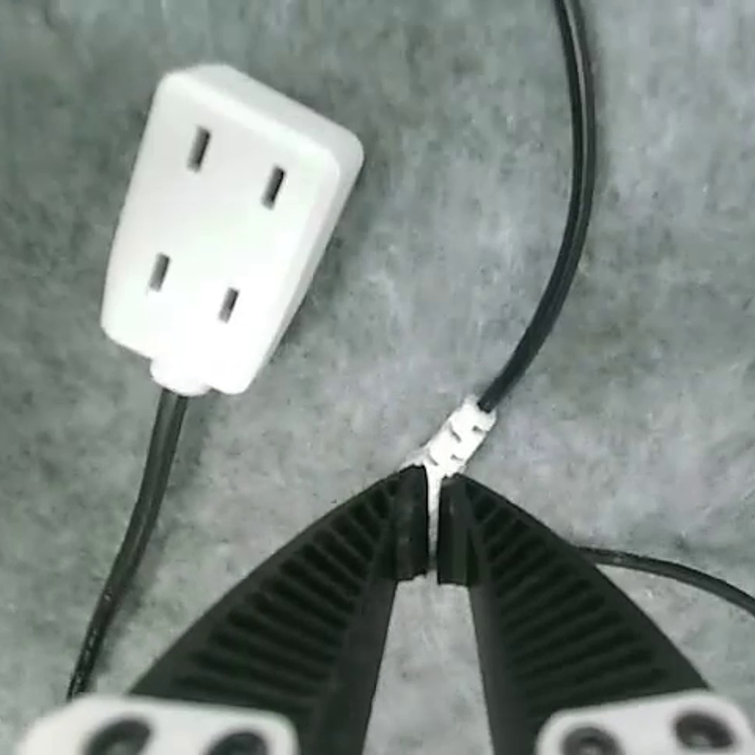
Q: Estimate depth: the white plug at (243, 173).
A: 11.7 cm
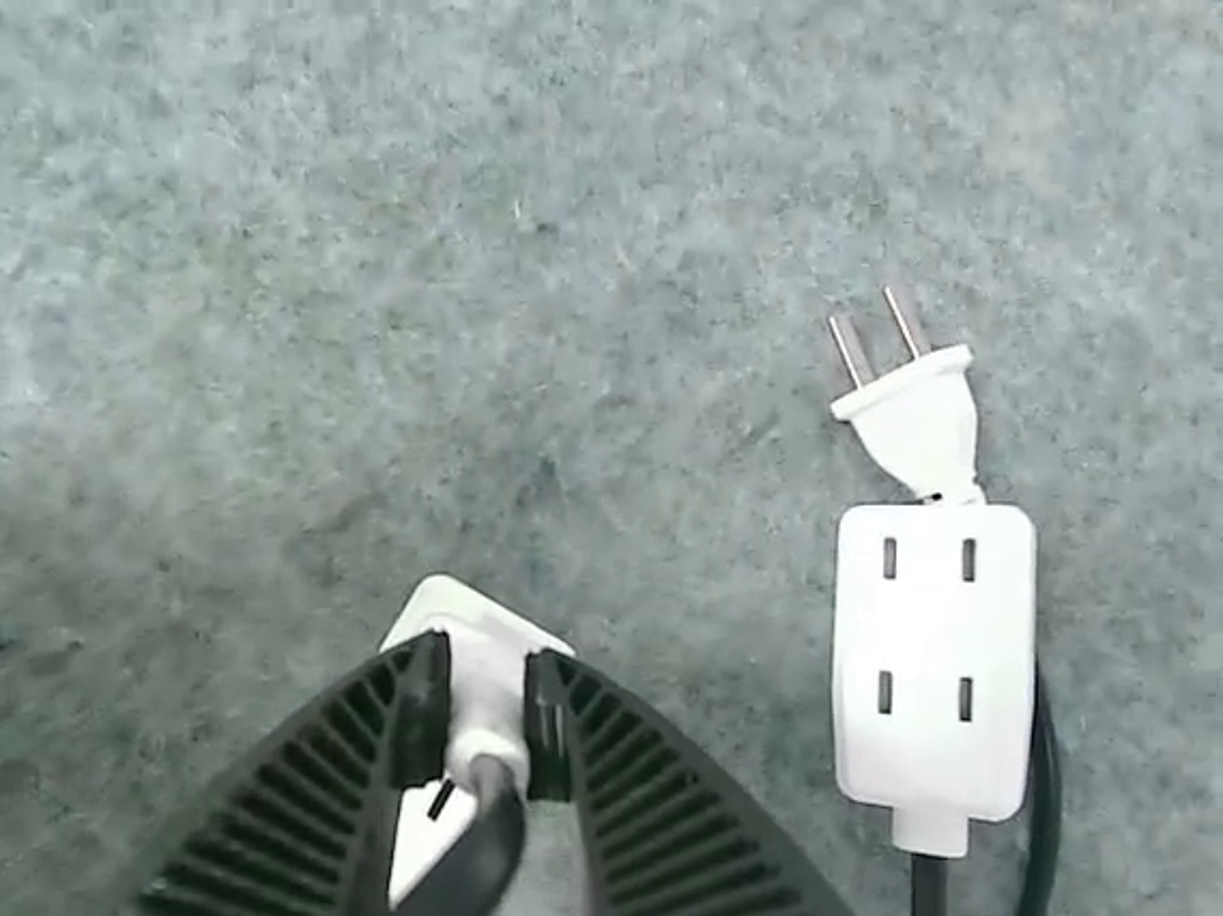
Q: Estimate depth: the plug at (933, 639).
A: 15.8 cm
